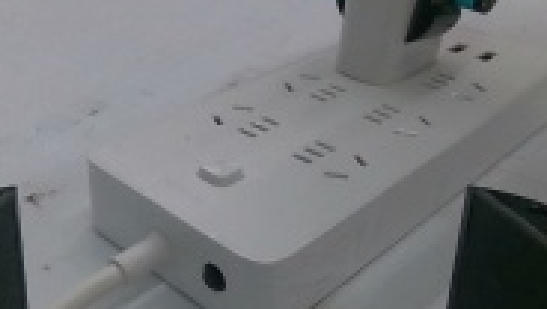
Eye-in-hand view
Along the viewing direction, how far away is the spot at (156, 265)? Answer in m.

0.199 m

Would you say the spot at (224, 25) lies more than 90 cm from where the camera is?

no

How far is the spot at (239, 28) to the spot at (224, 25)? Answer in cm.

1.0 cm

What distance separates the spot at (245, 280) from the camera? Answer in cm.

18.1 cm

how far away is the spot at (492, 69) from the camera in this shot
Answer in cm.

30.1 cm

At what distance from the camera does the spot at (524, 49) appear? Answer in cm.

32.4 cm

